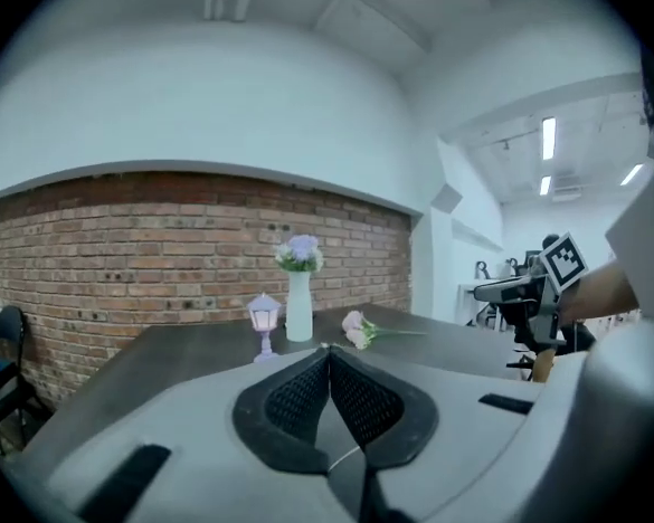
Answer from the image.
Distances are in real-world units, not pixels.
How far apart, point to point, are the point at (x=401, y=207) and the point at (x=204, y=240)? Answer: Roughly 1219 mm.
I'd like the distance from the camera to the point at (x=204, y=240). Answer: About 637 mm from the camera.
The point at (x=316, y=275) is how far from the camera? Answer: Around 904 mm.
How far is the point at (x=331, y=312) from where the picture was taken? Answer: 872 mm or so.
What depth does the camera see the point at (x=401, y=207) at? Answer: Close to 1131 mm.
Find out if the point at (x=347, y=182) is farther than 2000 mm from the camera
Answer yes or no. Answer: no
